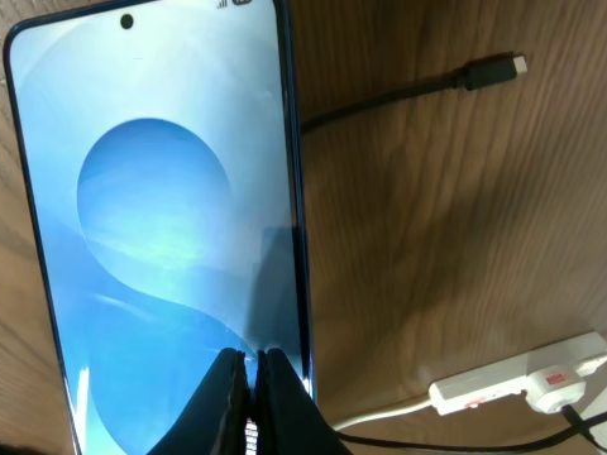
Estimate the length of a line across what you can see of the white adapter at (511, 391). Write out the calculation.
Actual size ≈ 20.1 cm
Endpoints: (441, 414), (606, 361)
Apparent size = √((606 − 441)² + (414 − 361)²) = 173 px
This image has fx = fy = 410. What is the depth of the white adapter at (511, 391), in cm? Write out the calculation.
Depth = focal length × actual size ÷ apparent size = 410 × 20.1 ÷ 173 = 47.6 cm
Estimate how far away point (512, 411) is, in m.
0.66
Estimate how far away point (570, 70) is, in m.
0.21
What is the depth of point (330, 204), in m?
0.24
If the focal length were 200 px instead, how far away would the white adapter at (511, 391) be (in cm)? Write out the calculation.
Depth = focal length × actual size ÷ apparent size = 200 × 20.1 ÷ 173 = 23.2 cm
